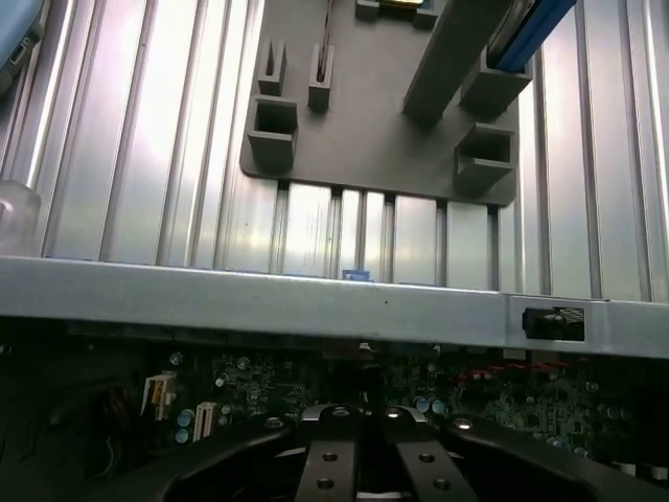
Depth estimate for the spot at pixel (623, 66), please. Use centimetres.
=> 34.5cm
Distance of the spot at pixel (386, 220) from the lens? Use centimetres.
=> 30.6cm
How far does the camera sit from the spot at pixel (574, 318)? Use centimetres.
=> 12.5cm
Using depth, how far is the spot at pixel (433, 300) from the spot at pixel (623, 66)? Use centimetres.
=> 35.7cm
